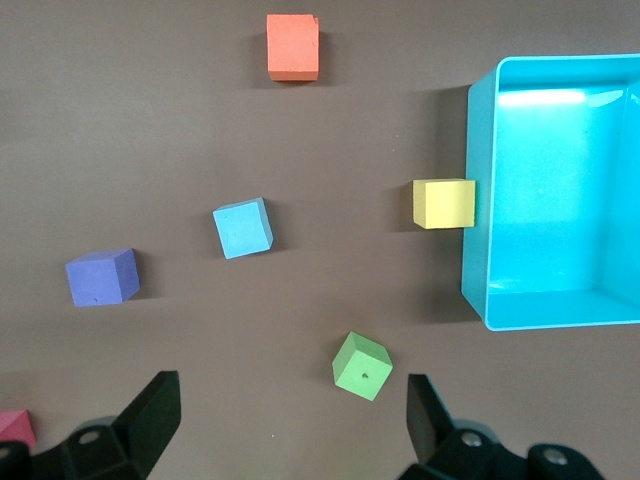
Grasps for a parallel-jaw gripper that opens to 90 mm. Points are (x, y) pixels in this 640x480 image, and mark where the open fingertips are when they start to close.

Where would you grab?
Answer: [[101, 244], [108, 306]]

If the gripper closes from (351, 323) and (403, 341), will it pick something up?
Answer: No

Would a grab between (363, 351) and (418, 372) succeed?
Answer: No

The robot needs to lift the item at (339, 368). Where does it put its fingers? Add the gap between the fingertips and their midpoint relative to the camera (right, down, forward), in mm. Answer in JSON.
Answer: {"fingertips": [[331, 361], [392, 357]], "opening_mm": 89, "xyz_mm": [57, 170, 556]}

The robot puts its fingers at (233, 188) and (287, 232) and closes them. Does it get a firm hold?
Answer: No

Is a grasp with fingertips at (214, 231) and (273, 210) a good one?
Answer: Yes

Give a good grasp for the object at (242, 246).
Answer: [[216, 233], [274, 219]]

